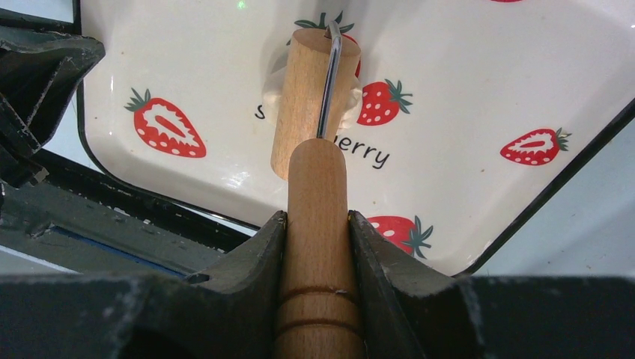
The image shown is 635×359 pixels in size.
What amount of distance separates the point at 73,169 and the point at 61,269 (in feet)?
0.499

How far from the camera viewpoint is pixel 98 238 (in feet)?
1.075

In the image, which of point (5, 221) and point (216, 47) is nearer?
point (216, 47)

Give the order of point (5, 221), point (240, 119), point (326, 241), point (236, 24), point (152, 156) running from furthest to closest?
point (5, 221), point (152, 156), point (240, 119), point (236, 24), point (326, 241)

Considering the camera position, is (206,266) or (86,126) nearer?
(86,126)

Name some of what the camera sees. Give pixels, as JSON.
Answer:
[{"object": "wire yoke", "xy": [330, 82]}]

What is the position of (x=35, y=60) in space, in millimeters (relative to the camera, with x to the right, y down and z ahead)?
(-146, -62, 164)

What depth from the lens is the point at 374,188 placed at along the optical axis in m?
0.267

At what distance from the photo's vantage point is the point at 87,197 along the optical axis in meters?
0.298

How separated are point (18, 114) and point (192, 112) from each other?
9.7 cm

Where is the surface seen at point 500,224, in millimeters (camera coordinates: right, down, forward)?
(157, 37, 278)

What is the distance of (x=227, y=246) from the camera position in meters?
0.324

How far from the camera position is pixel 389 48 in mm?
202

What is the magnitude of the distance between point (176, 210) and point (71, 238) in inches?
4.99

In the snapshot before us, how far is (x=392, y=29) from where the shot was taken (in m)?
0.195

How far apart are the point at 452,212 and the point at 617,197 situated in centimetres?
12.7

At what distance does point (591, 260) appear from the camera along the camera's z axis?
11.78 inches

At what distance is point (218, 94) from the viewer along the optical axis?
228 mm
